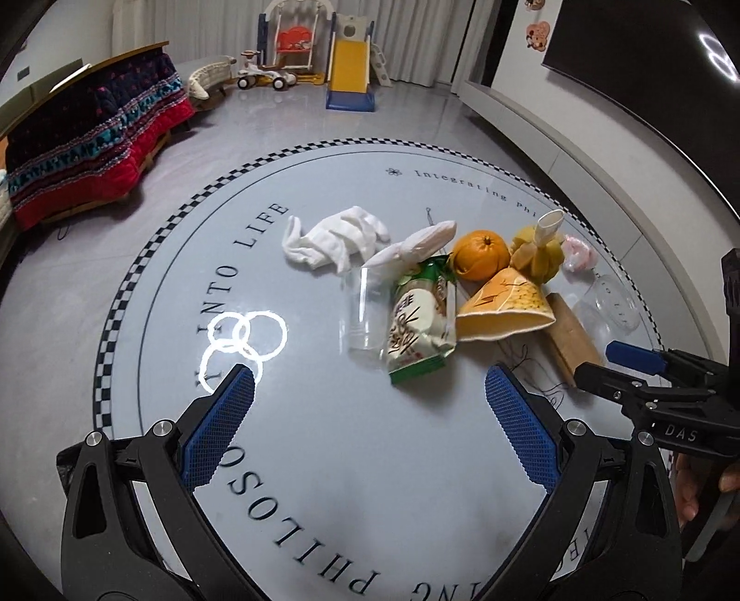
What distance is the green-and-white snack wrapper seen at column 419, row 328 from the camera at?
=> around 7.5 inches
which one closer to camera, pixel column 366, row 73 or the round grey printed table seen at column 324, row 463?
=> the round grey printed table seen at column 324, row 463
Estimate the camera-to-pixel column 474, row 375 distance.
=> around 9.2 inches
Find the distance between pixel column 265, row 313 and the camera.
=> around 9.4 inches
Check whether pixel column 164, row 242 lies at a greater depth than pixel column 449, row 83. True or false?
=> false
